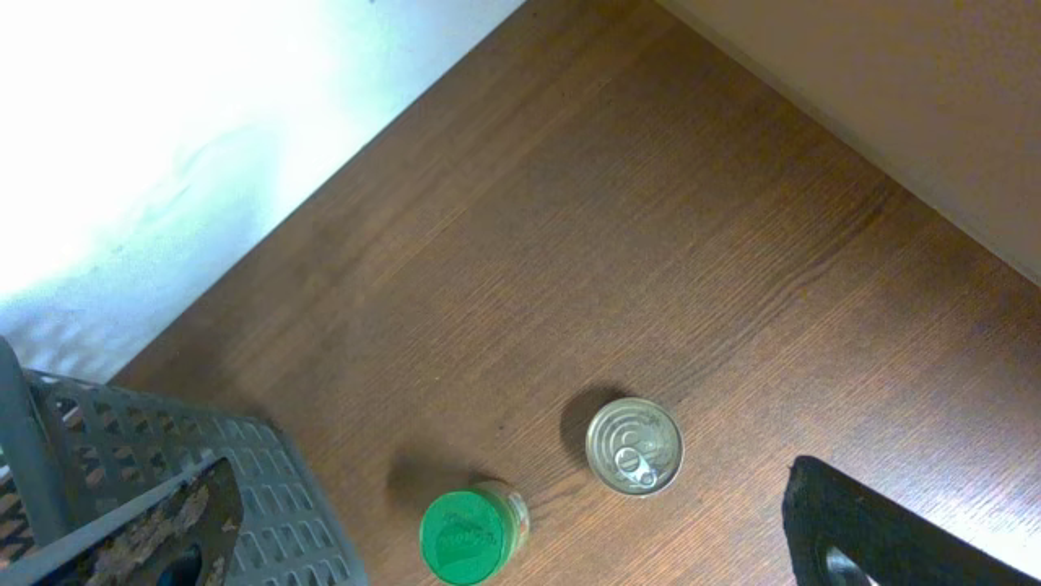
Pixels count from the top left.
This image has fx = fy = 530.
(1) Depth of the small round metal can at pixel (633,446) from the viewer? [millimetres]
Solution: 416 mm
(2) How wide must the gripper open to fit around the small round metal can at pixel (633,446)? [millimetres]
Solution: 73 mm
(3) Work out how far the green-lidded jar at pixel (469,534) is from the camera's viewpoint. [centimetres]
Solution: 37.9 cm
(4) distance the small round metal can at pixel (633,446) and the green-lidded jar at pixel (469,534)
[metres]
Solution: 0.142 m
